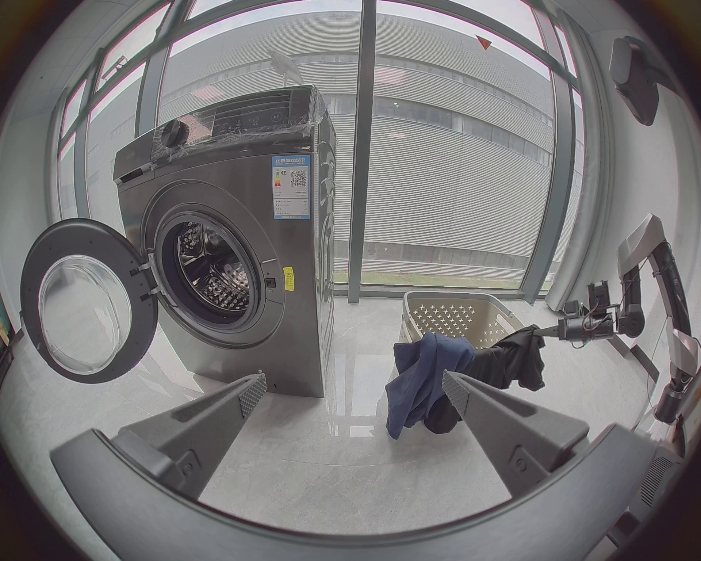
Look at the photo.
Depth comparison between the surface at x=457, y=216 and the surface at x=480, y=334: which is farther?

surface at x=457, y=216

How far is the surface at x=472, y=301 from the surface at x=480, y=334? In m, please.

0.148

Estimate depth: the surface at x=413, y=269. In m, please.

1.256

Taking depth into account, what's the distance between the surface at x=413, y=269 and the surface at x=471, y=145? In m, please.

0.892

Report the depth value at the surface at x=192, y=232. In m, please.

0.596

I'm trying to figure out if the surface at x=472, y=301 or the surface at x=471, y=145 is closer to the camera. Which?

surface at x=472, y=301

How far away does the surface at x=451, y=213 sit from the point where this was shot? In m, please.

1.075

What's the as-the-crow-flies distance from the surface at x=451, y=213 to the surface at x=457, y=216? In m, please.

0.049

